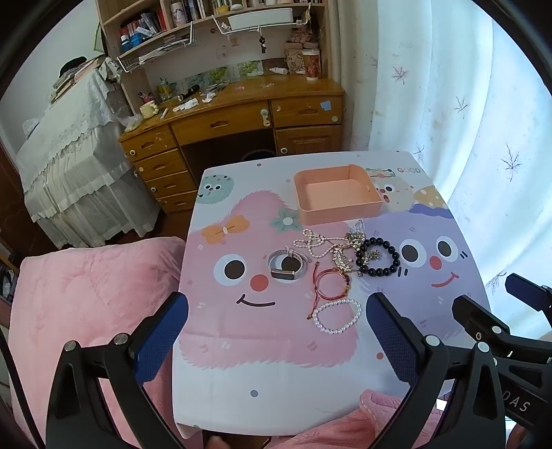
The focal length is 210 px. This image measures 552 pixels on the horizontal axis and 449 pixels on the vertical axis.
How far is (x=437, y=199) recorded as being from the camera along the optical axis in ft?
1.44

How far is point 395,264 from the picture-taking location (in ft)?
1.17

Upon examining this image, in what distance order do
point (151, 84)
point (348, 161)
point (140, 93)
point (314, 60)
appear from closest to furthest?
point (348, 161) → point (314, 60) → point (140, 93) → point (151, 84)

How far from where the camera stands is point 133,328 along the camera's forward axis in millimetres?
478

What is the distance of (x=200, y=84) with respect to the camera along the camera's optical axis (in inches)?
43.20

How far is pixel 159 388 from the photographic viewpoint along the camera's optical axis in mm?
363

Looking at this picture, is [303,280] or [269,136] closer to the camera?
[303,280]

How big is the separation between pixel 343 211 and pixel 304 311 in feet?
0.69

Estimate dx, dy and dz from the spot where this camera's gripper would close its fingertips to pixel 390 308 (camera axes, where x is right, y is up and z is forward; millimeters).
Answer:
(56, -1, -43)

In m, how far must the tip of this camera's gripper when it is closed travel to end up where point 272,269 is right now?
0.24

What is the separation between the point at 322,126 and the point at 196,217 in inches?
29.90

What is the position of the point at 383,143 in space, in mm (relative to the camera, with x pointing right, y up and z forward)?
(373, 312, 615)

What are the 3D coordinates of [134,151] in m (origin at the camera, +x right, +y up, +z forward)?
(-0.772, 0.456, 0.915)

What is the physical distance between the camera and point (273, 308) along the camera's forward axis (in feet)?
1.16

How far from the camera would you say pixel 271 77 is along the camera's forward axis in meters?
0.98

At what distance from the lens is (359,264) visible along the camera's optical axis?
14.30 inches

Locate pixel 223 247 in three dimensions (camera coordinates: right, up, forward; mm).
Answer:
(-109, -28, 439)

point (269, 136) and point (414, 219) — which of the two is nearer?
point (414, 219)

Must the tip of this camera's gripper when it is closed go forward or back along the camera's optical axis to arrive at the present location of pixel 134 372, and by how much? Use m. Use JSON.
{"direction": "back", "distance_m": 0.077}

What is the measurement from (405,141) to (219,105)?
0.77 m

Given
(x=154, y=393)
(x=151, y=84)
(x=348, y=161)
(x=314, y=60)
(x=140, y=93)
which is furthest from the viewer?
(x=151, y=84)

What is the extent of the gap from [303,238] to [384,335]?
344mm

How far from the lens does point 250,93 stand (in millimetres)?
830

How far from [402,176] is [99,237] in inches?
73.66

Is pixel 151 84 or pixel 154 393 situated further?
pixel 151 84

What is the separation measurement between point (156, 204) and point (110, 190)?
1.287 ft

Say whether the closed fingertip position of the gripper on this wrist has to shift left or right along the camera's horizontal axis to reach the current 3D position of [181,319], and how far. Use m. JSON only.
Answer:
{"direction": "left", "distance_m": 0.049}
